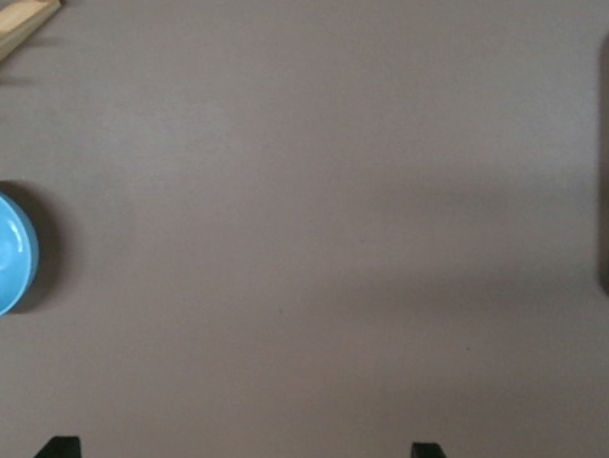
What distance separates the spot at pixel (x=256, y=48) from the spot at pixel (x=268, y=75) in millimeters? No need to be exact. about 27 mm
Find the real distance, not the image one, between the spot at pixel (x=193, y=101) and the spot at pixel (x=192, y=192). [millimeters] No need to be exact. about 86 mm
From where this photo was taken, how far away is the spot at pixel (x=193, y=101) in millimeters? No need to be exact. about 534 mm
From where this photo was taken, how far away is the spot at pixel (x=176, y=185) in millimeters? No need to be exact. about 542 mm
